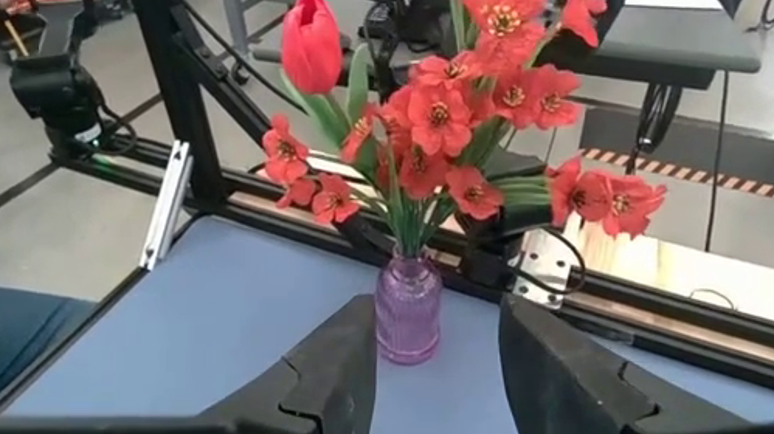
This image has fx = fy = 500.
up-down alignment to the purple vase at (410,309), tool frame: 16.0 cm down
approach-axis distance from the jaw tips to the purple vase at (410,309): 29.2 cm
